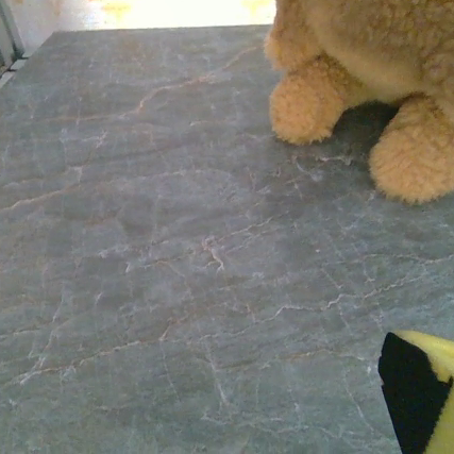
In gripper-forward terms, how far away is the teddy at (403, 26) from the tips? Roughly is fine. 13 centimetres from the fingertips.
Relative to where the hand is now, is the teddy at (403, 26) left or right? My answer: right.
